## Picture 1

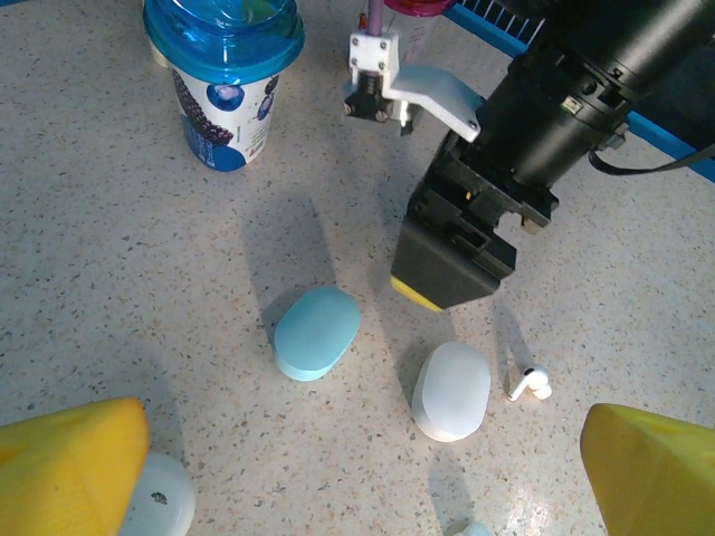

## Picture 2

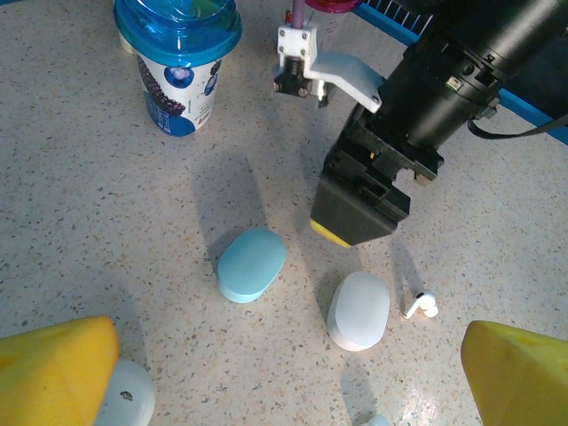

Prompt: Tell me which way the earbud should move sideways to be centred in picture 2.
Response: left

